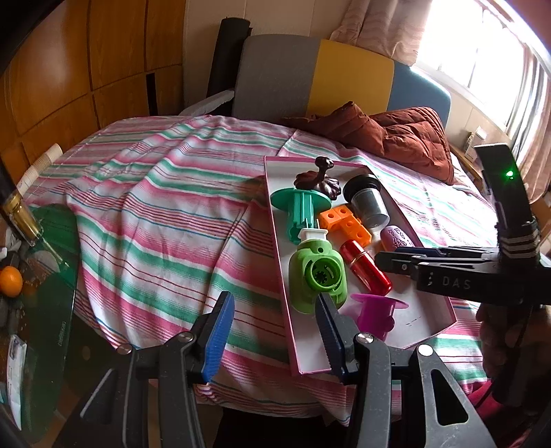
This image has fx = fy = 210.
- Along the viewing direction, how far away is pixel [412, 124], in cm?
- The camera is 51 cm from pixel [412, 124].
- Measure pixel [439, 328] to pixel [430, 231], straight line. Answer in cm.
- Roughly 19 cm in a straight line.
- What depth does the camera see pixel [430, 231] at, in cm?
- About 30 cm.
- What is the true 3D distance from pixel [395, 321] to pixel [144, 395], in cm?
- 22 cm or so.
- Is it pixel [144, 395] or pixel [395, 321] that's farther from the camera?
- Probably pixel [395, 321].
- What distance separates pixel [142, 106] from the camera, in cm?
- It's 80 cm away.
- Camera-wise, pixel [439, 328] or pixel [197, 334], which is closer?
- The nearer one is pixel [197, 334].
